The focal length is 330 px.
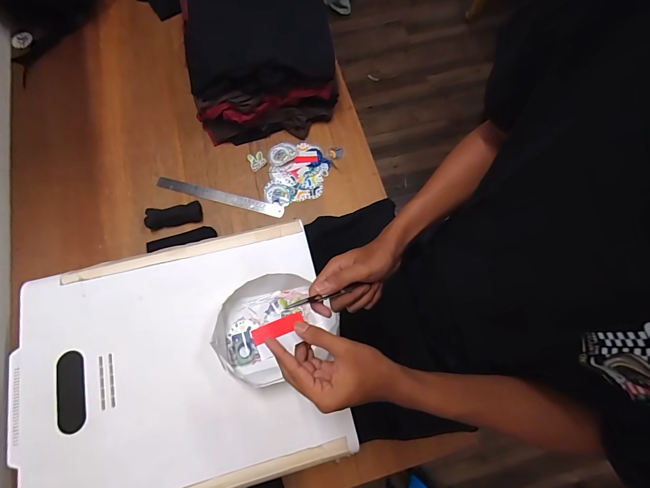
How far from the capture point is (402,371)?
1.190 ft

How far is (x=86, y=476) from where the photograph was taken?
1.591 feet

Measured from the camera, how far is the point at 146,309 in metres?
0.555

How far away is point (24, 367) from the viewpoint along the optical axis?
1.733ft

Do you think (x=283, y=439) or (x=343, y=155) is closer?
(x=283, y=439)

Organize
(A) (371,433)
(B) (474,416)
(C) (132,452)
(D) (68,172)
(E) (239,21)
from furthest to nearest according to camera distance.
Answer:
1. (E) (239,21)
2. (D) (68,172)
3. (A) (371,433)
4. (C) (132,452)
5. (B) (474,416)

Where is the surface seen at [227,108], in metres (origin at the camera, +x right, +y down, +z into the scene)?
(-0.230, -0.320, 0.768)

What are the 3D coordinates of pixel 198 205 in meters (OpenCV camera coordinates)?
(-0.302, -0.092, 0.781)

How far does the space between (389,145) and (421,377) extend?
1.565m

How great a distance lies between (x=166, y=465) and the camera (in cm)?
48.5

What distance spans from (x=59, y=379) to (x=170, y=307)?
19.9 centimetres

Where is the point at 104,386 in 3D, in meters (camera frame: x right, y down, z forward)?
(-0.355, 0.228, 0.526)

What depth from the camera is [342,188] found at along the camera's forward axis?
0.829 metres

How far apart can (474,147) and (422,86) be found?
170.5 cm

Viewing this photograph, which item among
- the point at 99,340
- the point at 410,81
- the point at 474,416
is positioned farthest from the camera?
the point at 410,81

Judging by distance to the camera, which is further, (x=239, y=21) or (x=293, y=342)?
(x=239, y=21)

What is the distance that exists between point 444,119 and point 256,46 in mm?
1056

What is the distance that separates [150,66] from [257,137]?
0.369 m

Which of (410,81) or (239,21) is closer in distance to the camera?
(239,21)

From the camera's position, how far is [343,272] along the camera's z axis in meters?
0.410

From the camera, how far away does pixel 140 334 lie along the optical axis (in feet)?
1.791

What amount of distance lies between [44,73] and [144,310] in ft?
2.574

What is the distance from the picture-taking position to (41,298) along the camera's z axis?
0.554m
